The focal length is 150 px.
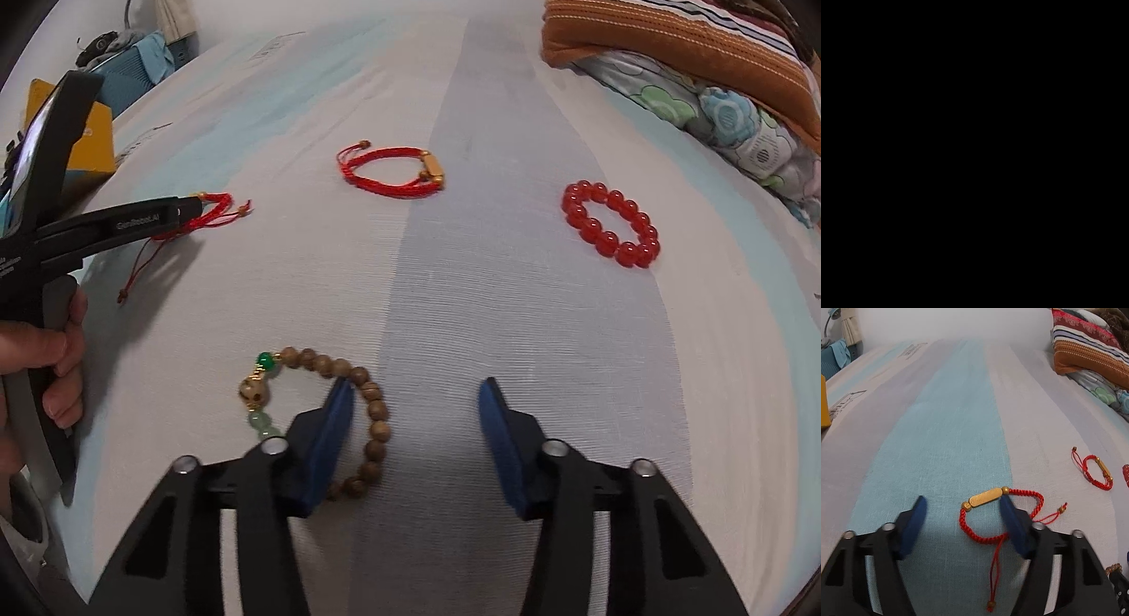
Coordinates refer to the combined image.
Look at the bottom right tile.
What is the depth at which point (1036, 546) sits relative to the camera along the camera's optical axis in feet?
0.20

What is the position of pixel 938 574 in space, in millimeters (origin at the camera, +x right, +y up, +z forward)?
(-23, -78, 76)

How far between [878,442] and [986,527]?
156mm

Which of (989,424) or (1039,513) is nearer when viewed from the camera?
(1039,513)

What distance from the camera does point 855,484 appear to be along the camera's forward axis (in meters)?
0.11

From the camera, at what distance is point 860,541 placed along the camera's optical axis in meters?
0.06

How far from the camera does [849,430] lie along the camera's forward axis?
0.16m

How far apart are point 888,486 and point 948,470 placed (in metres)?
0.06

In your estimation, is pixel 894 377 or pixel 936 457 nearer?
pixel 936 457

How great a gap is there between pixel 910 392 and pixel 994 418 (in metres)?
0.17

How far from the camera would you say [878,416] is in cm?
18.7

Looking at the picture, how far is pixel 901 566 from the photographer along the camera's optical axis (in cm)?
7.5

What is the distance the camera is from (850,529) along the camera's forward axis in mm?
82

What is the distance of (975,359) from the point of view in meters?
0.43

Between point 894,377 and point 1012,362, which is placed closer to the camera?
point 894,377

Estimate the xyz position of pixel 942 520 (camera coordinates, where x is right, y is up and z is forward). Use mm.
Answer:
(-24, -45, 102)

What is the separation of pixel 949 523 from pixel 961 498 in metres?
0.02

